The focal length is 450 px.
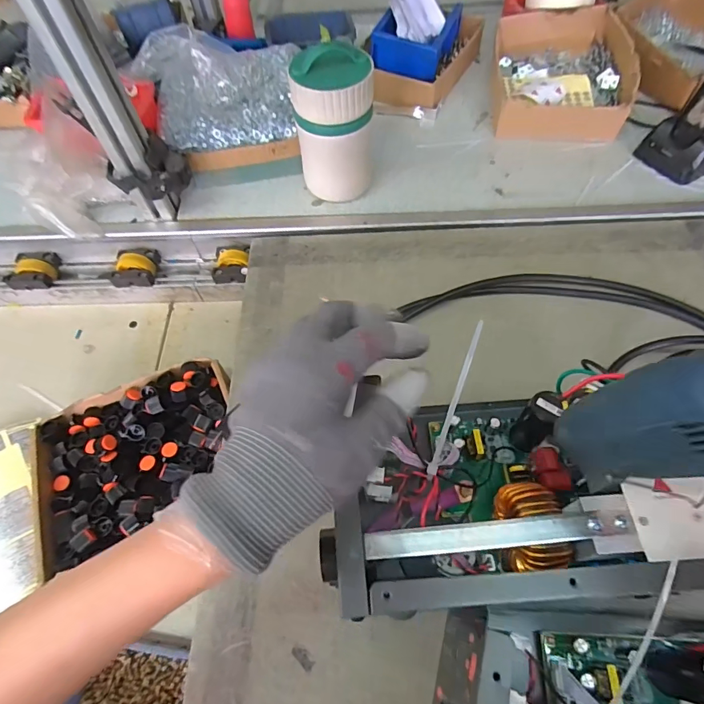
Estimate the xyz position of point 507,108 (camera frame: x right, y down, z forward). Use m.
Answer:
(0.222, -0.348, 0.637)

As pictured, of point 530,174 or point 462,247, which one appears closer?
point 462,247

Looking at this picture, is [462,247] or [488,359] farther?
[462,247]

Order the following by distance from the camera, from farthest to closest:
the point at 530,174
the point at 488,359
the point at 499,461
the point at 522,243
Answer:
the point at 530,174 → the point at 522,243 → the point at 488,359 → the point at 499,461

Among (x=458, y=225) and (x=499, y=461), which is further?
(x=458, y=225)

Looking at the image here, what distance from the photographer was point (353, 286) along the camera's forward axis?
0.53 meters

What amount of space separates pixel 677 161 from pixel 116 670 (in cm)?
86.0

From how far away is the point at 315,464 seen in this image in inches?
7.35

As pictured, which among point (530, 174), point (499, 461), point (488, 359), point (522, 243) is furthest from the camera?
point (530, 174)

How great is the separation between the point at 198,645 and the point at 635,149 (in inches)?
31.12

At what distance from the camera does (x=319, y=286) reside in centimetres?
53.7

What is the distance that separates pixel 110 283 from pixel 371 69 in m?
0.43

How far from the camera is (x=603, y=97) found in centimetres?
66.3

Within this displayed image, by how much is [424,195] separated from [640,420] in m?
0.48

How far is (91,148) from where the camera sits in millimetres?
557

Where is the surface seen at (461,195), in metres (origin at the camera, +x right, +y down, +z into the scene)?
(0.150, -0.213, 0.607)

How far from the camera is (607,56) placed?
681 millimetres

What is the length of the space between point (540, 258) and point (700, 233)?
207 mm

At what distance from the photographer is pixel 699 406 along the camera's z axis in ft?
0.57

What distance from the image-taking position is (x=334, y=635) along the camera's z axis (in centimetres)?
35.9

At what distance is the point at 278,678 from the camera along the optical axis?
347 mm

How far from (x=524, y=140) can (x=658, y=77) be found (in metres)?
0.22

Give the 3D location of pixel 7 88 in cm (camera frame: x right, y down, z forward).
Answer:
(-60.2, -46.0, 77.8)
